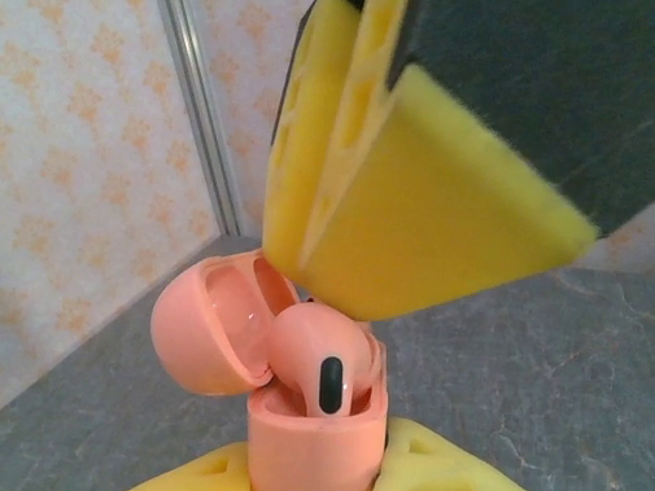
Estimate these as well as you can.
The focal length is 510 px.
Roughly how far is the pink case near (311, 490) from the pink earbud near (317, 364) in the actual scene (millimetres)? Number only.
17
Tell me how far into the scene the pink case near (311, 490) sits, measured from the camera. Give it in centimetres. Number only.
6.9
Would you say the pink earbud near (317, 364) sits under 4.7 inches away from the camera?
yes
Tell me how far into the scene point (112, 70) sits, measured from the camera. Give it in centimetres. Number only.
71.4
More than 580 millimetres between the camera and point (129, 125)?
yes
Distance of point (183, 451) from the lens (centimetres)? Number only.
48.4
